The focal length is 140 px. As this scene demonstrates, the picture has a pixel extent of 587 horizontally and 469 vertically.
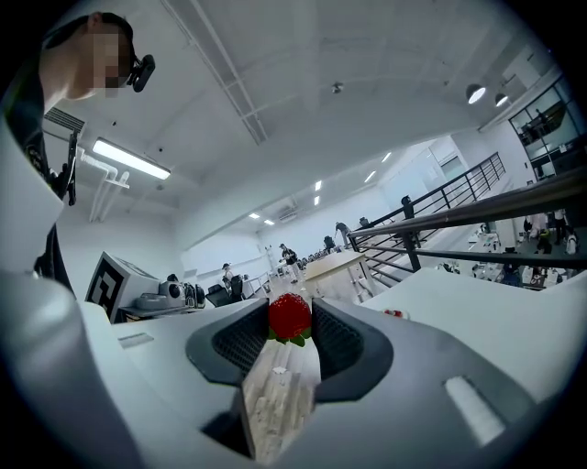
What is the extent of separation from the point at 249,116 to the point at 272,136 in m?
0.652

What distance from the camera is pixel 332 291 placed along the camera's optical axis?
8.961 ft

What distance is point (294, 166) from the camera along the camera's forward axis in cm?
248.8

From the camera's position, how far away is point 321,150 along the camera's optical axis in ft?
7.966

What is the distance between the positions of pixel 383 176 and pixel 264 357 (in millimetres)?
6858

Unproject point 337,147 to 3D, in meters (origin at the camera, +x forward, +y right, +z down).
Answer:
(2.395, 0.892, -1.659)

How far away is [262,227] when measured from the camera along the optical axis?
557.2 cm

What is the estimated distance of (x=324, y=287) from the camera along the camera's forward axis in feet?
10.366

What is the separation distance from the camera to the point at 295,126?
244.4 centimetres

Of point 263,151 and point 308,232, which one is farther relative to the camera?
point 308,232

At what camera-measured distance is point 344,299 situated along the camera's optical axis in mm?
2218

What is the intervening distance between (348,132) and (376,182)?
3.606 metres

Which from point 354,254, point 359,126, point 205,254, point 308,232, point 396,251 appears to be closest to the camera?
point 396,251

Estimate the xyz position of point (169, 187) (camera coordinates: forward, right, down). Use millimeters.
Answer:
(2331, -2641, -979)

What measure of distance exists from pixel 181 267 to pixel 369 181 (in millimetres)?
6849

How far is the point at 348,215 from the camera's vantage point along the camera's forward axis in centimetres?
526.1

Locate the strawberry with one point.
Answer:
(291, 318)

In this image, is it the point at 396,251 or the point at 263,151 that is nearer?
the point at 396,251
